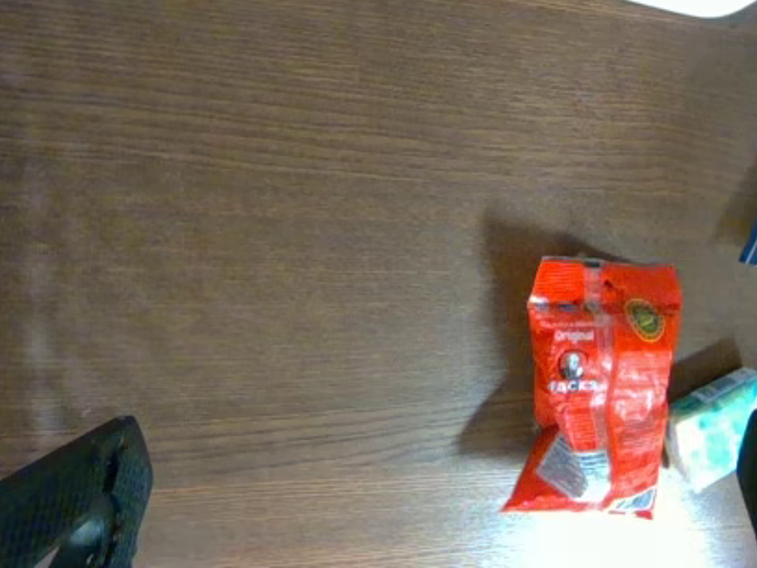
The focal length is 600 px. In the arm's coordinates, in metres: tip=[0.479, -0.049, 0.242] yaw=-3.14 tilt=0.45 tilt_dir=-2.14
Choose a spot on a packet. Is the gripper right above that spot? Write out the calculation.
Packet: at (605, 307)
Going straight down, the gripper lands at: (335, 257)
Error right in the image: about 0.150 m
Error up in the image: about -0.026 m
Image right, in the arm's axes = (cos(yaw), sin(yaw)) = (cos(-3.14), sin(-3.14)) = (-1.000, -0.002)
Image up, in the arm's axes = (-sin(yaw), cos(yaw)) = (0.002, -1.000)
Move = error right * image right + error up * image up = 0.150 * (-1.000, -0.002) + (-0.026) * (0.002, -1.000) = (-0.150, 0.026) m
Goal = tip + move = (0.479, -0.049) + (-0.150, 0.026) = (0.329, -0.023) m
Distance to move = sqrt((-0.150)^2 + 0.026^2) = 0.152 m
Lined up (within 0.02 m)? 0.152 >= 0.02, so no
